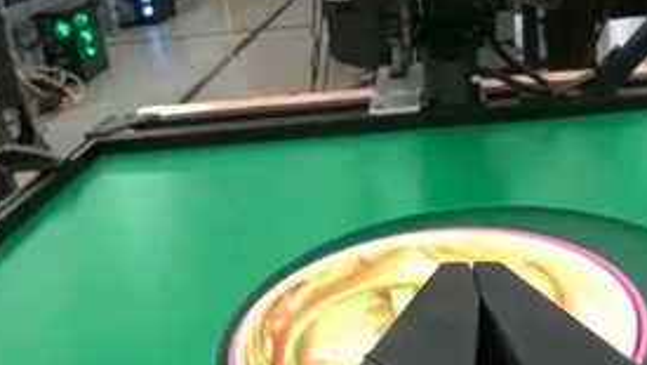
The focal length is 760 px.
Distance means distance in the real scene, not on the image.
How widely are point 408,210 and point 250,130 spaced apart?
0.269 metres

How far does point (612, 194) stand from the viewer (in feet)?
1.772

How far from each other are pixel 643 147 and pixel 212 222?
14.11 inches

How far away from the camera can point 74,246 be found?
600mm

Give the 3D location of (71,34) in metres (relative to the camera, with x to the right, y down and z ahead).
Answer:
(-1.476, -0.880, 4.685)

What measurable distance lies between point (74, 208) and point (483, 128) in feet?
1.231

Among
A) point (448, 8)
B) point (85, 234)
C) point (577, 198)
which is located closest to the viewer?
point (577, 198)

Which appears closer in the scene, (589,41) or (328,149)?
(328,149)

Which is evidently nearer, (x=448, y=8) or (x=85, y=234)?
(x=85, y=234)

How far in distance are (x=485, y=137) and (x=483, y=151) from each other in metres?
0.038

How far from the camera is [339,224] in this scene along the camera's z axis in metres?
0.565

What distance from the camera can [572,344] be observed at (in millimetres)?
76

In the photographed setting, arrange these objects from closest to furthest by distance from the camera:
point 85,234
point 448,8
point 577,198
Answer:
point 577,198, point 85,234, point 448,8

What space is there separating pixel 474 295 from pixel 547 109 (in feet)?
2.203

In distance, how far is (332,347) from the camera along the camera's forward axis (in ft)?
1.204

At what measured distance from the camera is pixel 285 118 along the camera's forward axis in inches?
32.70

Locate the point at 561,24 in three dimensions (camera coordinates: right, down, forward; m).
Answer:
(0.337, -0.223, 1.048)

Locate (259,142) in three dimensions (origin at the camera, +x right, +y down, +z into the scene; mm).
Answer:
(-61, -40, 776)

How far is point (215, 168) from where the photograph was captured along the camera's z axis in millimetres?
726

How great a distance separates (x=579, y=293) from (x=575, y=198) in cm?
19.1

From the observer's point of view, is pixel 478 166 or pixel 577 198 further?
pixel 478 166

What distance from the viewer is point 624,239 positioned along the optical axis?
0.411 m

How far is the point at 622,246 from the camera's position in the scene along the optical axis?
40.7 cm
